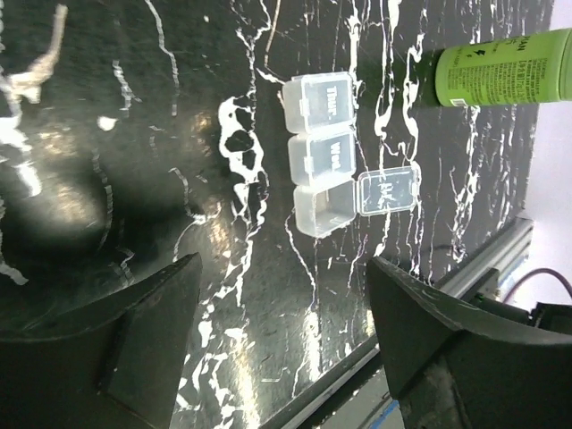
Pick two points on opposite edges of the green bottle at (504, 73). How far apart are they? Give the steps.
True size ≈ 4.7 cm
Edges: (502, 41), (507, 104)
Apparent size = √((507 - 502)² + (104 - 41)²) = 63 px
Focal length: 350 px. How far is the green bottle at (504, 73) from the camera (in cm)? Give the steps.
Distance from the camera = focal length · true size / apparent size = 350 · 4.7 / 63 = 26.1 cm
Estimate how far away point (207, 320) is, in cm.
18.0
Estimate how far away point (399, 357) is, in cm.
10.7
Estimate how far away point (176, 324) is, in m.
0.117
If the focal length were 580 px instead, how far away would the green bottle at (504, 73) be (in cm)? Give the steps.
Distance from the camera = focal length · true size / apparent size = 580 · 4.7 / 63 = 43.3 cm
